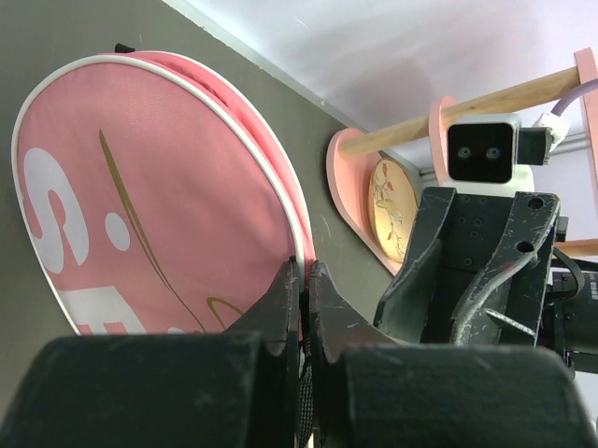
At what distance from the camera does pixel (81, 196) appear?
195mm
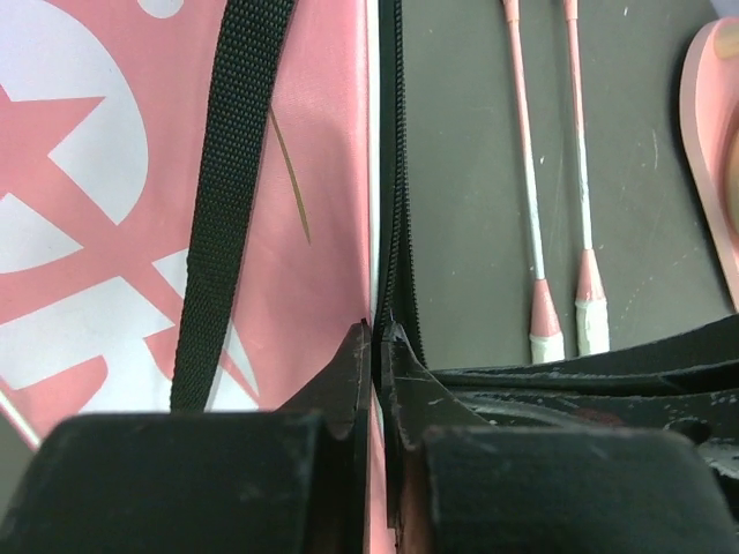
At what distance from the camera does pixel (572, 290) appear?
399mm
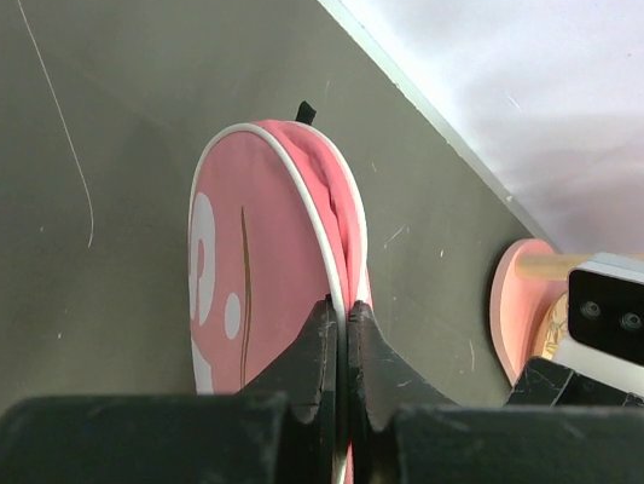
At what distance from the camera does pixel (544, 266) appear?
541mm
